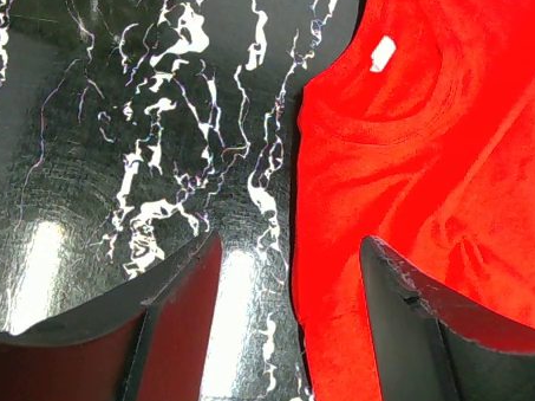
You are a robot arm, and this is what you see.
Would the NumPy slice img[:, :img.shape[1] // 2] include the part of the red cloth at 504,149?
No
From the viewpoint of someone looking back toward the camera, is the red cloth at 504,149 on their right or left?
Left
